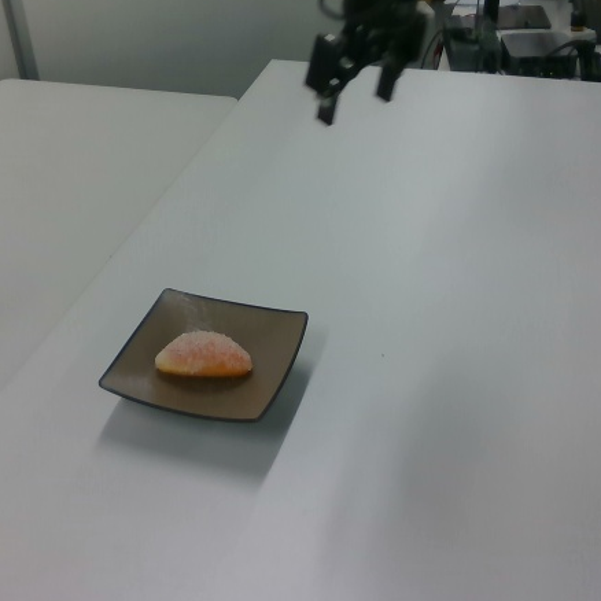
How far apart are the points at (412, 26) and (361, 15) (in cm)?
10.1
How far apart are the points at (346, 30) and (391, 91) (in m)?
0.121
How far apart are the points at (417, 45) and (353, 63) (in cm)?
9.3
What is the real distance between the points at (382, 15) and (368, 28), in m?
0.019
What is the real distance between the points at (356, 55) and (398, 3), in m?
0.070
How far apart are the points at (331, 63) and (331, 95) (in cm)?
4.4
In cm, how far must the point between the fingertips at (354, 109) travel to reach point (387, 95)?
4.4
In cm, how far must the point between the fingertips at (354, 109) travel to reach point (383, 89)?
4.4
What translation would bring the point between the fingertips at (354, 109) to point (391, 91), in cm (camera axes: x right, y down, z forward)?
4.2, -2.1, 0.5
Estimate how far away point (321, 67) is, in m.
0.850
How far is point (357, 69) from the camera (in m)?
0.865
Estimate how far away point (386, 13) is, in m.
0.816
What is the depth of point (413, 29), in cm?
89.7
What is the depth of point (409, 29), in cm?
89.9
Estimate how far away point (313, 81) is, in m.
0.868
